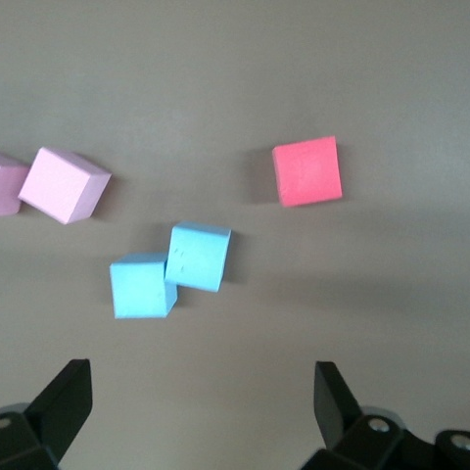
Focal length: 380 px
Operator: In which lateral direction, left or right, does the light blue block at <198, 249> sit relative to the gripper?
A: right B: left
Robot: B
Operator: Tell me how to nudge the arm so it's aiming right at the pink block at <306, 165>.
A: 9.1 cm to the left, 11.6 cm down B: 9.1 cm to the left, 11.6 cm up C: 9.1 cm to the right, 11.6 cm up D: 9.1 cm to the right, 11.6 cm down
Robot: C
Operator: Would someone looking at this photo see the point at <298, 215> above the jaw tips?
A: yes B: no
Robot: A
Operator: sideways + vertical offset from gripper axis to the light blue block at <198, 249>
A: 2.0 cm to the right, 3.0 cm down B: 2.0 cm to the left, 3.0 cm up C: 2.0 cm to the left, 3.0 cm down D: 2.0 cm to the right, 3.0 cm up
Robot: B
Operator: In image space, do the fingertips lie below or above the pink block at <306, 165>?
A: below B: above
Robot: A
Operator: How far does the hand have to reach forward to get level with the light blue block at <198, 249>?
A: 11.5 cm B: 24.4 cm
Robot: B
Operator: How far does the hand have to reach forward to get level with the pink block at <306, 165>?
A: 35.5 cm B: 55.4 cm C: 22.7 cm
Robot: C
